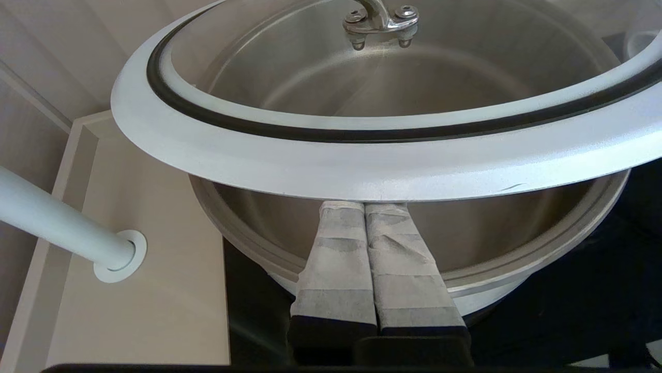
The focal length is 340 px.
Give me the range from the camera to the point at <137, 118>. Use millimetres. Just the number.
141
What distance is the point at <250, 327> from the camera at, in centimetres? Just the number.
29.6
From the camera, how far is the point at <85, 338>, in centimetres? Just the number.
31.0
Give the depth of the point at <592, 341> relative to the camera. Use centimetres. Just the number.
26.1
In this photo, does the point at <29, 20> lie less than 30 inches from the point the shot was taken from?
Yes
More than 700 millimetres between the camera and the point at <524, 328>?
No
